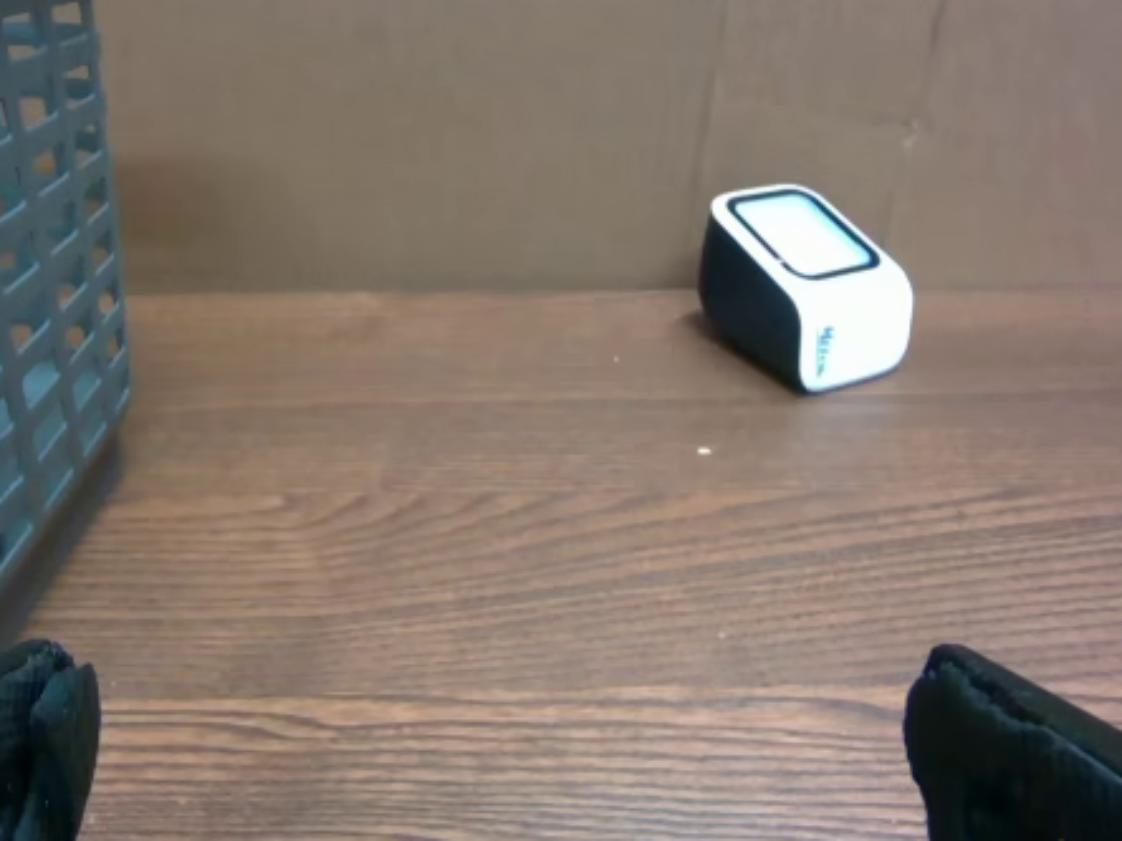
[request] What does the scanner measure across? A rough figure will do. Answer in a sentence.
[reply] From the image, the width of the scanner is estimated at 147 mm.
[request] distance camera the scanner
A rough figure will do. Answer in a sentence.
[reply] In camera coordinates, the scanner has a depth of 469 mm.
